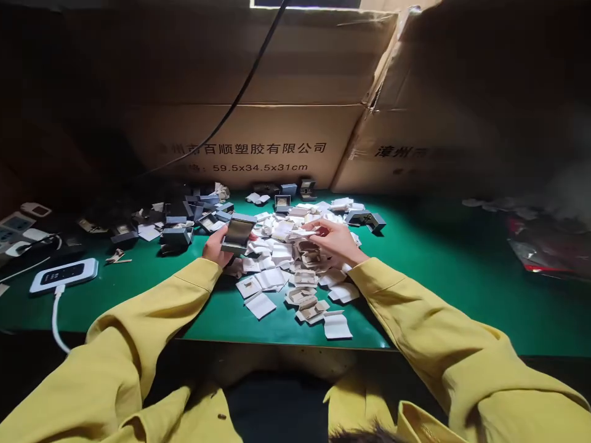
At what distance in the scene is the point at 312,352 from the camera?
15.37 inches

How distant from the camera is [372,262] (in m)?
0.353

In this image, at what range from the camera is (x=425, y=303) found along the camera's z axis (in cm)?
31.3

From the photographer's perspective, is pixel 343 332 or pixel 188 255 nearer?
pixel 343 332

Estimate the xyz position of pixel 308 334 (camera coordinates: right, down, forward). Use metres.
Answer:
(0.018, 0.238, 0.320)

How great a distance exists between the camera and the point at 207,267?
309 millimetres

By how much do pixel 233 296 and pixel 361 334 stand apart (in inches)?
8.73

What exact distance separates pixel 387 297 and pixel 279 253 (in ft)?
0.674

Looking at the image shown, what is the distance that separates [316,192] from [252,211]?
0.777ft

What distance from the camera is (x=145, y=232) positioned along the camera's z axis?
43.0 cm

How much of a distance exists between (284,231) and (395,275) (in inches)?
8.59

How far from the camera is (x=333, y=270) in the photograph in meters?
0.409

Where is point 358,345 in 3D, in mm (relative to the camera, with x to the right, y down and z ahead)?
(95, 260, 332)

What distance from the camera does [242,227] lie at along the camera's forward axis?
13.73 inches

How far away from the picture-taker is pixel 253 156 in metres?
0.541

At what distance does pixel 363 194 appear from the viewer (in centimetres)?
72.8

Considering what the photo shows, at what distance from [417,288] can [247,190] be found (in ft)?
1.774

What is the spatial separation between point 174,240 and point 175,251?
0.041m

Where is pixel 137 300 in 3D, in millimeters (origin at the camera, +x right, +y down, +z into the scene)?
(-234, 158, 254)
